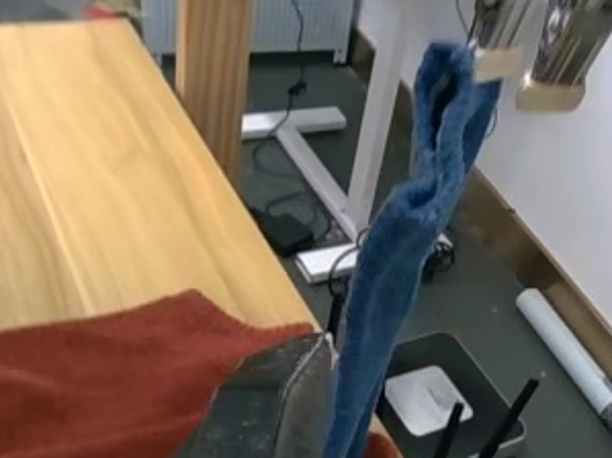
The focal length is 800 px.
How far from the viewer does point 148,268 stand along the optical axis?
45.2cm

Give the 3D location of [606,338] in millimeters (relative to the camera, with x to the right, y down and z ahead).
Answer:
(474, 172, 1208)

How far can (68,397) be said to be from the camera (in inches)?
14.12

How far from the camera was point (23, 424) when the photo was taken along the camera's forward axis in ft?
1.13

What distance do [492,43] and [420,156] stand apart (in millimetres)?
39

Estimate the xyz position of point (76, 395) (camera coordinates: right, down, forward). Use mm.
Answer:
(-98, 73, 361)

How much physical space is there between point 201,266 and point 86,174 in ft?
0.36

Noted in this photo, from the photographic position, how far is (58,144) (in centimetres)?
54.0

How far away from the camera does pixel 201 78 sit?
0.59 metres

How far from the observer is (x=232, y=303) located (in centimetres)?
43.5

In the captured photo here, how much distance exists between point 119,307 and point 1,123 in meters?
0.19

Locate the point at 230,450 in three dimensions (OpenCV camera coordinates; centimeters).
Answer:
(-0.7, 2.0, 7.3)

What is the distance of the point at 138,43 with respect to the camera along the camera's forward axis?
643 millimetres

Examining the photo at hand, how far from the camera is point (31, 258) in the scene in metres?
0.45

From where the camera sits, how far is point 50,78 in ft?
1.96
